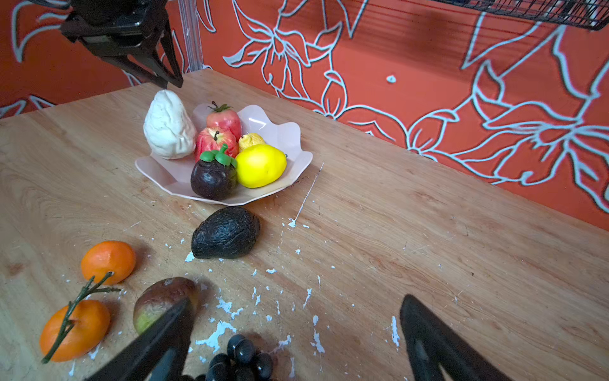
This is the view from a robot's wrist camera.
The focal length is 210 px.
For the next grasp on the avocado @ [225, 236], shift left or shift right?
A: right B: left
B

How far should the end effector advance along its axis to be level with the yellow lemon @ [261, 160]?
A: 13.2 cm B: 23.6 cm
B

Gripper needs to go left or right to reach the yellow lemon @ [261, 160]?
A: right B: left
B

How far in front of the tool tip does the avocado @ [225, 236] sit along the tool axis, ignoring sideways offset?
A: 3.0 cm B: 6.3 cm C: 26.8 cm D: 13.0 cm
D

The pink fruit bowl @ [168, 173]: how far in front of the fingers, along the direction the hand points?
A: 22.5 cm B: 32.8 cm
A

Is the dark round fruit @ [244, 348] at a distance of less than 26 cm from the tips of the gripper fingers?
A: No B: Yes
B

Whether the pink fruit bowl @ [168, 173] is to the gripper's right.
A: No B: Yes
A

